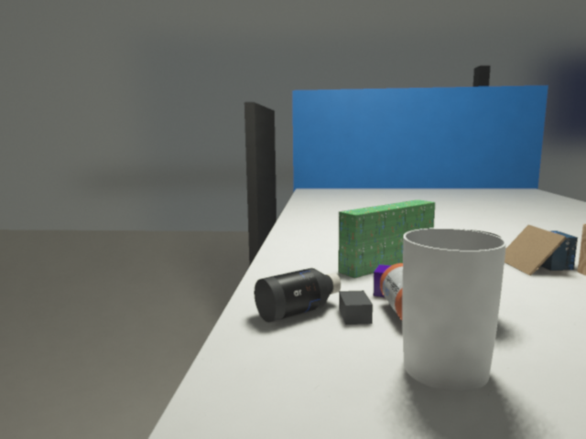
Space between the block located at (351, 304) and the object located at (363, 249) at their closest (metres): 0.13
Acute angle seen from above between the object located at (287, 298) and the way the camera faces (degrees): 57
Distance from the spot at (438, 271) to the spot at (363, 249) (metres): 0.35
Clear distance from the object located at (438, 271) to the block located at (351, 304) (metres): 0.08
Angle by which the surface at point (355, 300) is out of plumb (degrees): 89
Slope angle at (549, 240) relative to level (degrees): 49
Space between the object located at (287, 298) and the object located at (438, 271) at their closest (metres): 0.14
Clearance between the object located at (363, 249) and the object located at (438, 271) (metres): 0.25
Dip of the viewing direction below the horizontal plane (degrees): 11
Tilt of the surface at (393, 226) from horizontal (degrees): 90
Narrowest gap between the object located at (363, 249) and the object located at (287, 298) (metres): 0.10
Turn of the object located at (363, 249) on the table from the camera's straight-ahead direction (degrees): 54
